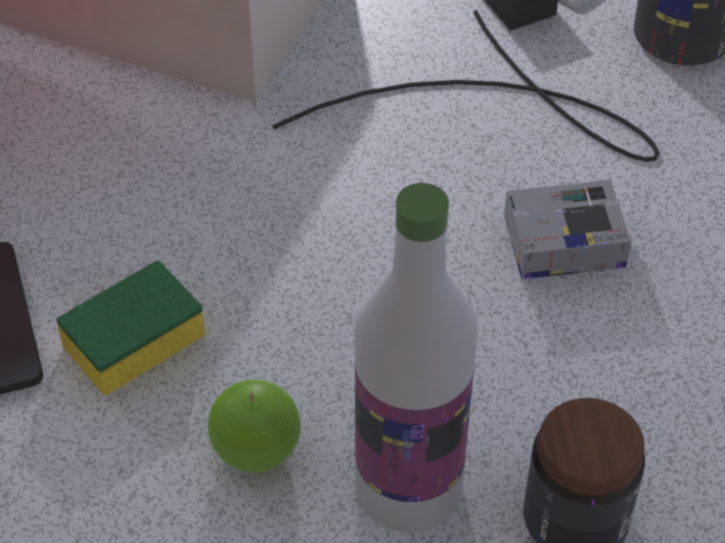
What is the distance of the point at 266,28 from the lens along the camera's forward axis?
1.348 m

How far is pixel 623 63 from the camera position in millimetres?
1412

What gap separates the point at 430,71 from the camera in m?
1.405

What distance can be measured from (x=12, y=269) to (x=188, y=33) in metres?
0.255

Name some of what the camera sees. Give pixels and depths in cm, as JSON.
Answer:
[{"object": "sponge", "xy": [131, 327], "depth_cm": 118.1}, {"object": "box", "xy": [566, 229], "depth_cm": 124.8}]

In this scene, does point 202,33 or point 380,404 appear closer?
point 380,404

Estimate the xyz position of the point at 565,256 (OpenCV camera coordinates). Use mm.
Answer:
(156, -12, 1242)

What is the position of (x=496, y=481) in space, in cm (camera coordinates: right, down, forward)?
(9.5, 14.9, 114.1)

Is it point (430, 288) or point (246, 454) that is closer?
point (430, 288)

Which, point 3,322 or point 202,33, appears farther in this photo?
point 202,33

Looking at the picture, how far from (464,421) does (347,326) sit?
20.9cm

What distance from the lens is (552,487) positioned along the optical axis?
1043 millimetres

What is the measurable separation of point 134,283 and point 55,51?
0.311 m

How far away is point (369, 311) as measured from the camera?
977mm

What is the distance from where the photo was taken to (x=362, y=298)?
1.245 metres

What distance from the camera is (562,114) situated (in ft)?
4.490

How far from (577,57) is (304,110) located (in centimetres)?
25.0

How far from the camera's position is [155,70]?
1.402m
